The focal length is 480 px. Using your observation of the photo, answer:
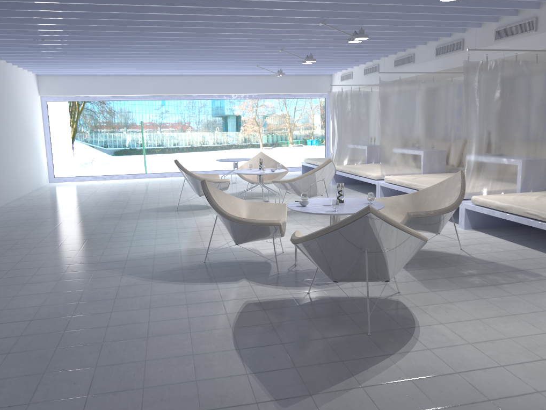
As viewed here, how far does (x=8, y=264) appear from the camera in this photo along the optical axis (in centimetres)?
442

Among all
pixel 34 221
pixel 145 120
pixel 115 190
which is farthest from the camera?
pixel 145 120

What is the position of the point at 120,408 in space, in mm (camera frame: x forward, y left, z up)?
(2107, 674, -898)

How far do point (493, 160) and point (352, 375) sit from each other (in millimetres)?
3949

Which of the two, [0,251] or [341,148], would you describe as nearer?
[0,251]

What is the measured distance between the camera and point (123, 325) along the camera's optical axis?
299 cm

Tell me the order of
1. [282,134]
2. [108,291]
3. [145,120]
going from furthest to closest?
1. [282,134]
2. [145,120]
3. [108,291]

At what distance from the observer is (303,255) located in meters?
4.49

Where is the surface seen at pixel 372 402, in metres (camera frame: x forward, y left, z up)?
(2.10, -0.44, -0.87)

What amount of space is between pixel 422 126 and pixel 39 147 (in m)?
8.18

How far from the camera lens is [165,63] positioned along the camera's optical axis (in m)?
9.28

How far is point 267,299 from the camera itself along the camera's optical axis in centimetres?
339

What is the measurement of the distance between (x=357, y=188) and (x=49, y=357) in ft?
23.2

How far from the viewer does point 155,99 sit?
37.7 ft

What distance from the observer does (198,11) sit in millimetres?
5303

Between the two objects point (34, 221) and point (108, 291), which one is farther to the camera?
point (34, 221)

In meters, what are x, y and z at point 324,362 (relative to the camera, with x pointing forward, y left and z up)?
(2.46, -0.27, -0.82)

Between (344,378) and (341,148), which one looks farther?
(341,148)

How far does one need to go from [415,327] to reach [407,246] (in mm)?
483

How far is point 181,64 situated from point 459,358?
8.56m

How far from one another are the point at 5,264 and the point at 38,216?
2.64 m

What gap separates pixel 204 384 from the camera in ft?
7.49

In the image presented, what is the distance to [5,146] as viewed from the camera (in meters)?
8.31
